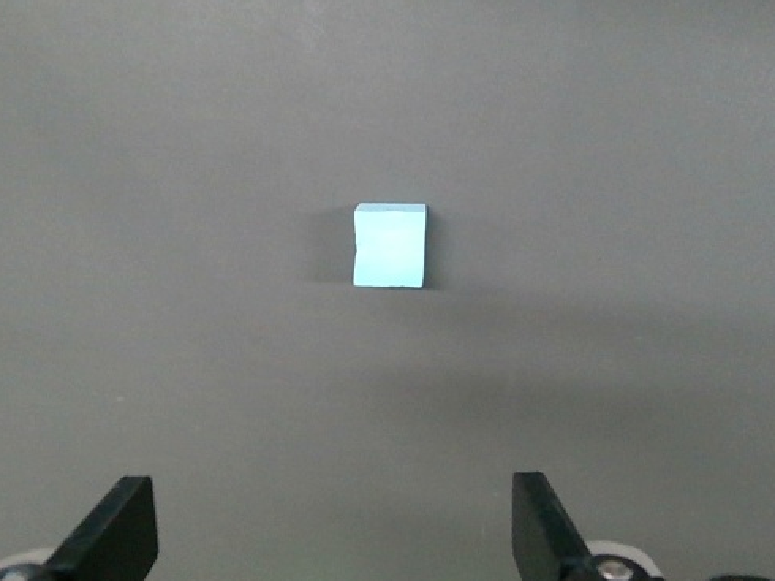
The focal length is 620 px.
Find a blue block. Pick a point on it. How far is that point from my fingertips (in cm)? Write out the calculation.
Where the fingertips would meet: at (336, 514), depth ≈ 16.4 cm
Blue block: at (389, 228), depth ≈ 48.5 cm
Forward = object depth − fingertip depth = 48.5 − 16.4 = 32.1 cm
Right of the fingertips ≈ 2.2 cm
Down from the fingertips ≈ -10.4 cm
Total distance = √(forward² + right² + down²) = √(32.1² + 2.2² + (-10.4)²) = 33.8 cm
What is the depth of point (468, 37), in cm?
50.3
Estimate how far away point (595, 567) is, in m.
0.11
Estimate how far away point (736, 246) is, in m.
0.53
